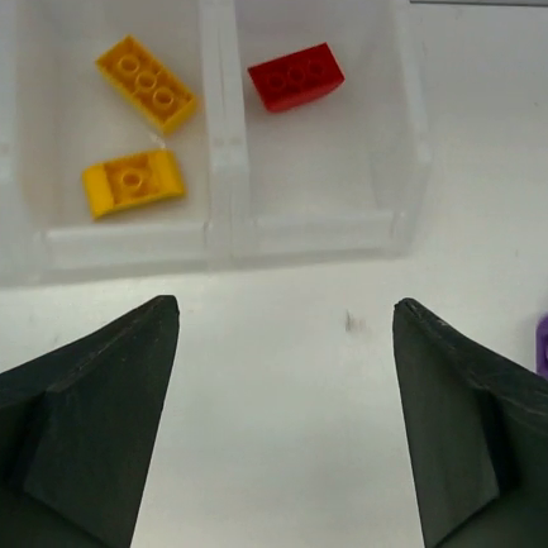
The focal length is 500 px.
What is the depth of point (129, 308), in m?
0.323
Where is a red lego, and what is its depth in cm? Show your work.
Position in the image: (295, 75)
Edges: (257, 92), (337, 65)
Apparent size = √((337 − 257)² + (92 − 65)²) = 84 px
True size ≈ 6.0 cm
Distance from the camera = focal length × true size / apparent size = 500 × 6.0 / 84 = 35.7 cm
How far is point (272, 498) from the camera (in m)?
0.314
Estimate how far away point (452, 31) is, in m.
0.408
